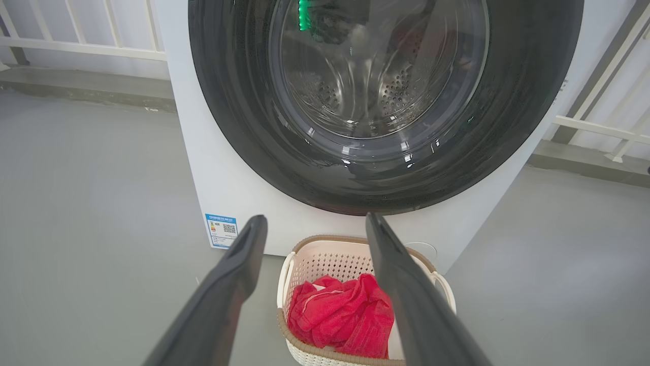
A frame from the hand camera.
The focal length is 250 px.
How far back from the lens is the spot at (435, 236)? Answer: 518 millimeters
Find the distance between the spot at (388, 138) and the camera. Answer: 442 millimeters
Estimate depth: the spot at (427, 170). Answer: 434 millimeters
Tell me the distance from the viewpoint to the spot at (163, 197). Answer: 688 millimeters
How far does the camera sit from the spot at (589, 160)? Answer: 1253 millimeters
